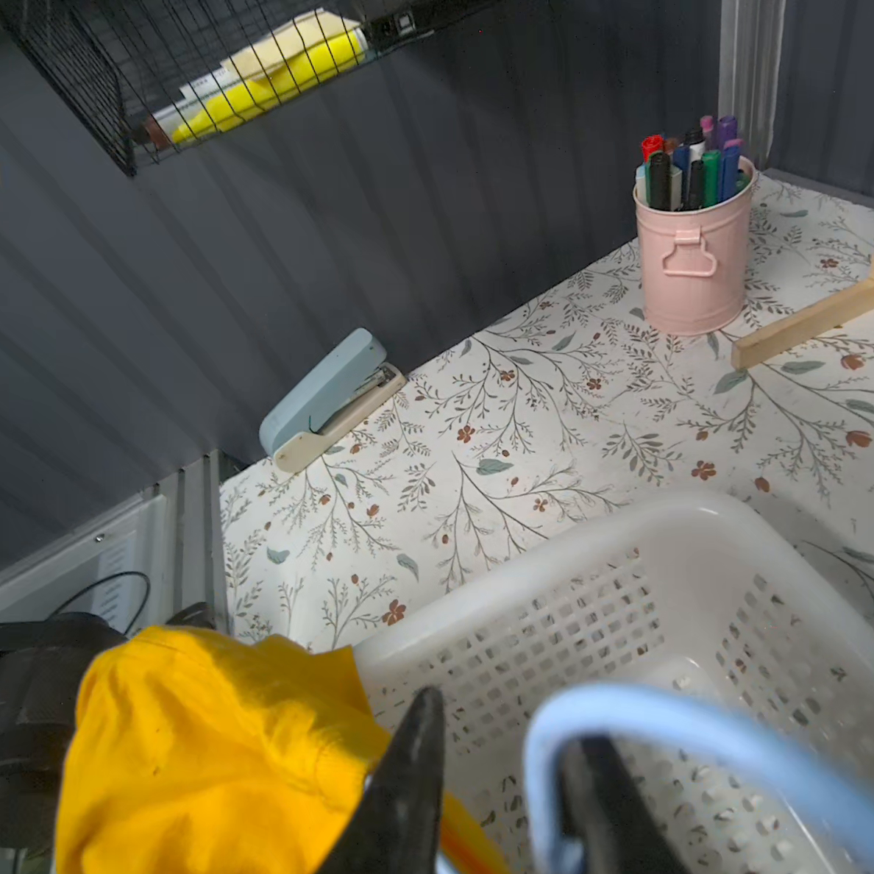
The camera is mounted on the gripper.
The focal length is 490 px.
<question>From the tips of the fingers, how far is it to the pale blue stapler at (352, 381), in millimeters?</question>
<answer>About 429 millimetres.</answer>
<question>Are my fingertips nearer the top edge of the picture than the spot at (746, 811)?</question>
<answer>Yes.</answer>
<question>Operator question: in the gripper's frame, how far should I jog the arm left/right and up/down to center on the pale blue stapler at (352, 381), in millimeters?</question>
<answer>Left by 154 millimetres / down by 86 millimetres.</answer>
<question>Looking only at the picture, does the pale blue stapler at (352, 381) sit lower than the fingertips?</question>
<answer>No.</answer>
